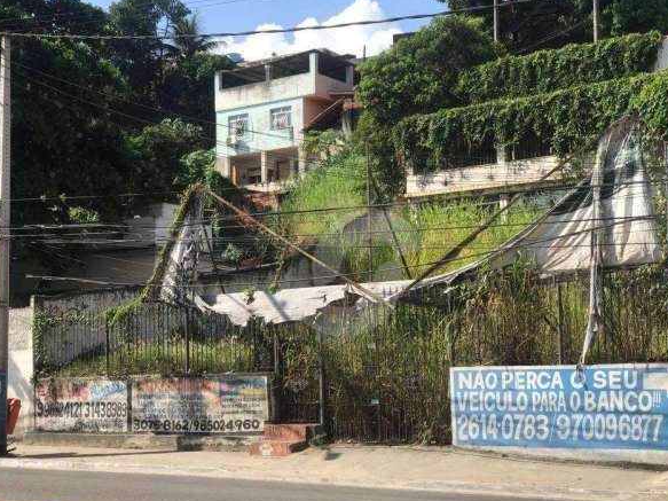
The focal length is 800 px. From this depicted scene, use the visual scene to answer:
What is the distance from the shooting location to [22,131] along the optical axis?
1110 inches

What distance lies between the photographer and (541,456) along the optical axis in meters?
14.0

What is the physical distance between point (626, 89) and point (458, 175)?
7.42 metres

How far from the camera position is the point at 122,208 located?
30.8m

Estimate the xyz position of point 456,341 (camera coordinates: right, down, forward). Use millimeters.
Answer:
(2357, 1740, 15470)

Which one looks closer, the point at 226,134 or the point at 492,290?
the point at 492,290

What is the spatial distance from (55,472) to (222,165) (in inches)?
1527

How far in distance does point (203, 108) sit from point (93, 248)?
85.3 feet

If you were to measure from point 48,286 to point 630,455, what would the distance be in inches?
949

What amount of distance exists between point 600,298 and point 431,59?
78.5 feet

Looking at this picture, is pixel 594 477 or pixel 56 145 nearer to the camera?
pixel 594 477

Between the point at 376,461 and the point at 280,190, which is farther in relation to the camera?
the point at 280,190

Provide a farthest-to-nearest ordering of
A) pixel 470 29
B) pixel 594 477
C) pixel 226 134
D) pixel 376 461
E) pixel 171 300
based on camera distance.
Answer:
pixel 226 134
pixel 470 29
pixel 171 300
pixel 376 461
pixel 594 477

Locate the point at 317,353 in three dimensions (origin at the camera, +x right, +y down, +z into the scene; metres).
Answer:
(-0.33, 2.15, 16.78)

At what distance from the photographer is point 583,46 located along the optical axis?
109 ft

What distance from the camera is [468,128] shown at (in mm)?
33054

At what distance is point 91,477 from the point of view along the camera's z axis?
13483 mm

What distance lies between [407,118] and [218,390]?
66.7 ft

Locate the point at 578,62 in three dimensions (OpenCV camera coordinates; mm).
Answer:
(10043, -7733, 33109)

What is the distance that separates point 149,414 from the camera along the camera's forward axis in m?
18.2

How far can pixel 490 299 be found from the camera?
1520 cm

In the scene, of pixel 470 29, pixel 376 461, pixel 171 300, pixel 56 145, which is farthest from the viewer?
pixel 470 29

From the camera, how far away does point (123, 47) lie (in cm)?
5567
